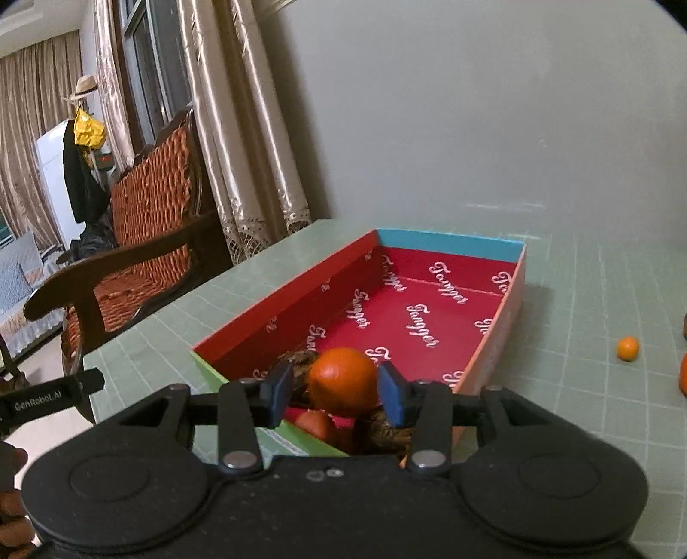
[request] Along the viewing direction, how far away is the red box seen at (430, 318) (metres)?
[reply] 0.279
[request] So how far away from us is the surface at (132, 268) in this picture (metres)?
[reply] 1.397
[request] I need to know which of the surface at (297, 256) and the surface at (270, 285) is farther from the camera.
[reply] surface at (297, 256)
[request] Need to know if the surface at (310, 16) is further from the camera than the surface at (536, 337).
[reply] Yep
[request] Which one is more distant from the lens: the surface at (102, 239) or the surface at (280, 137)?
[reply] surface at (102, 239)
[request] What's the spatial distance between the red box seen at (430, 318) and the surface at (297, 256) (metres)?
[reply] 0.279
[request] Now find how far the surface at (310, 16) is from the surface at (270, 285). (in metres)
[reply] 0.577
